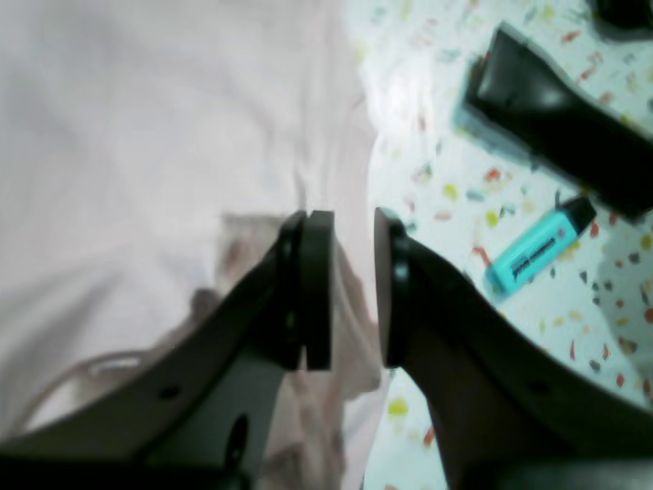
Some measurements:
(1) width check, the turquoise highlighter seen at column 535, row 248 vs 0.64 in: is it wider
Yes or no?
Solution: yes
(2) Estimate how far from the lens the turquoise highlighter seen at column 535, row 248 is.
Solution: 26.6 cm
